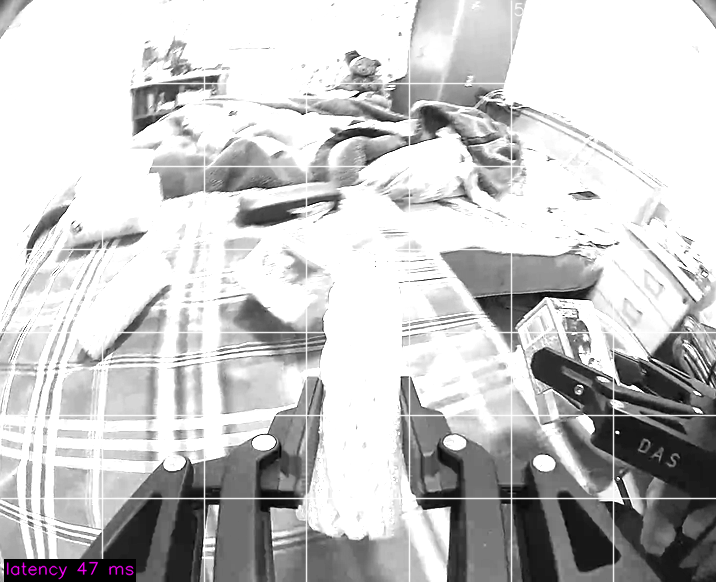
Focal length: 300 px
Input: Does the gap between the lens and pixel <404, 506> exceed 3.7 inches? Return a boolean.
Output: True
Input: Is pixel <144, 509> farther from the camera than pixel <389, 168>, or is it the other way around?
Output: Pixel <389, 168>
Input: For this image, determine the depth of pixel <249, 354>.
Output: 8.6 inches
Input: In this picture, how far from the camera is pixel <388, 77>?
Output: 84.6 inches
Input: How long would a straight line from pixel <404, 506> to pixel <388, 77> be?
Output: 111.9 inches
